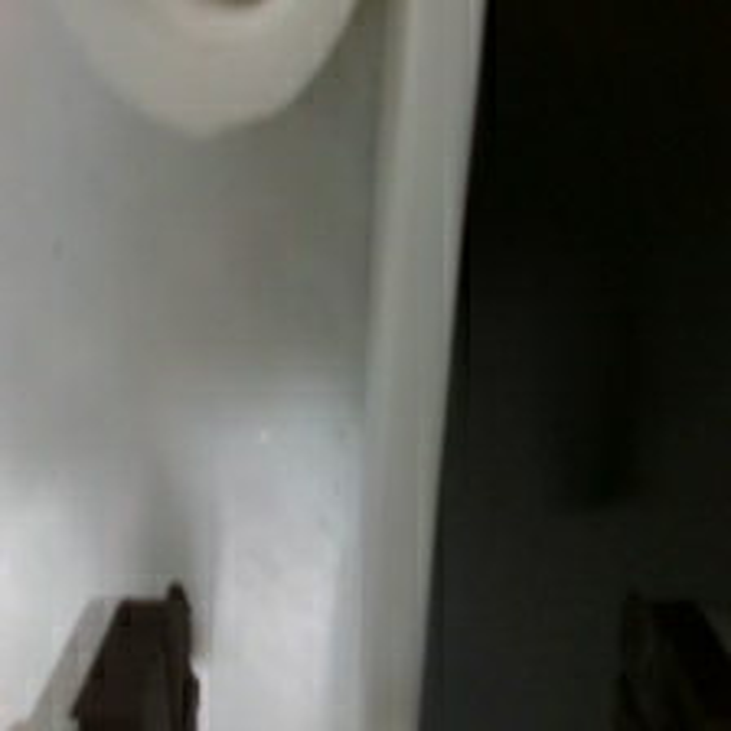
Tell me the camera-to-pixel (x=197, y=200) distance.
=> 0.085 m or so.
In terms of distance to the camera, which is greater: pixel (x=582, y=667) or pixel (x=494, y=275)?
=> Pixel (x=582, y=667) is the farther one.
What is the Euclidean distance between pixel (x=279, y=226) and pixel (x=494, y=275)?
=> Roughly 0.036 m.
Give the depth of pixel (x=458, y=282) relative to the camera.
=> It's about 0.079 m away.
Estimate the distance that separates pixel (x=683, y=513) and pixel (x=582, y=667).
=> About 0.027 m, straight-line.
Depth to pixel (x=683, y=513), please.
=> Somewhere near 0.105 m.
